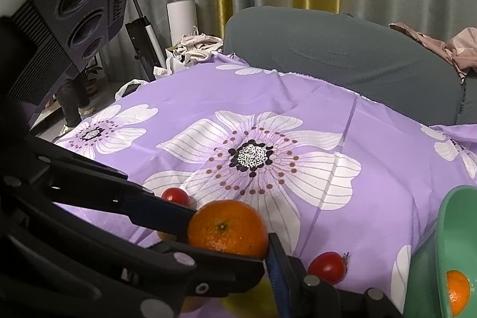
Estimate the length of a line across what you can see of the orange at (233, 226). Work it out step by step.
Real size ≈ 3.9 cm
Endpoints: (191, 219), (267, 233)
Size in pixels = √((267 - 191)² + (233 - 219)²) = 77 px
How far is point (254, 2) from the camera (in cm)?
77.9
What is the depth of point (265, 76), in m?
0.476
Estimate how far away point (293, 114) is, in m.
0.337
